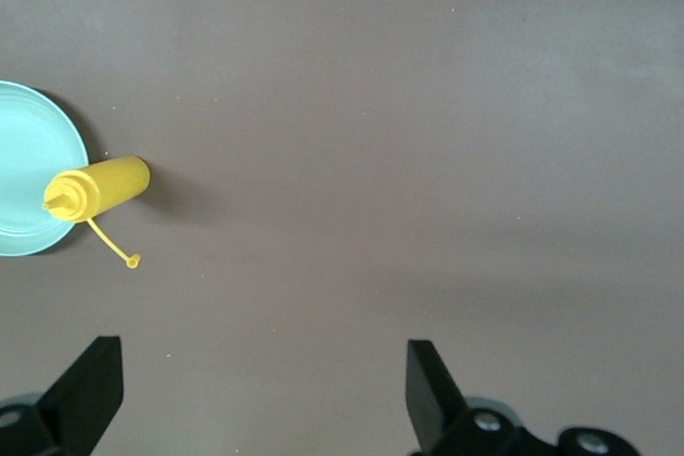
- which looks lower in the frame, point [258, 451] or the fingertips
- Point [258, 451] is lower in the frame.
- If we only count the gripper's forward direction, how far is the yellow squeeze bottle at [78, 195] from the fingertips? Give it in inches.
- 9.5 in from the fingertips.
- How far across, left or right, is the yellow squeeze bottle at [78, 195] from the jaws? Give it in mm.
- Looks like 171 mm left.
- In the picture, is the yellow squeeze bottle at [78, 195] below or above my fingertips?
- The yellow squeeze bottle at [78, 195] appears above the fingertips in the picture.
